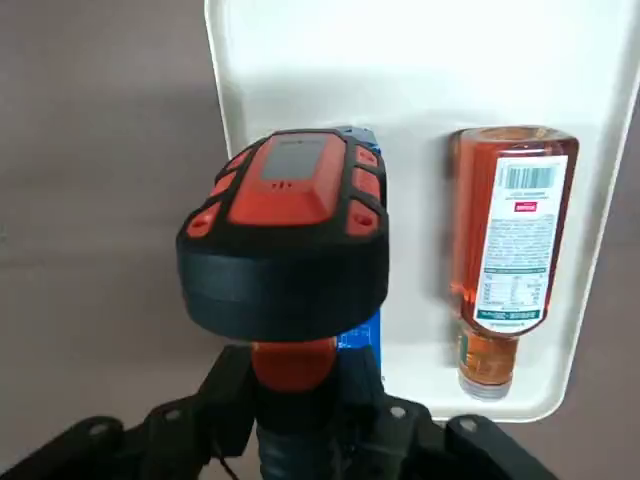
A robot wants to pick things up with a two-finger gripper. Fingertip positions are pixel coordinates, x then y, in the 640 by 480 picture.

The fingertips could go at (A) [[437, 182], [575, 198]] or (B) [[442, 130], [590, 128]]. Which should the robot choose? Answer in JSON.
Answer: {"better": "A", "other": "slips"}

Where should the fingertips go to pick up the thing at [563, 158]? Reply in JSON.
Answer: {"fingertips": [[440, 237], [566, 223]]}

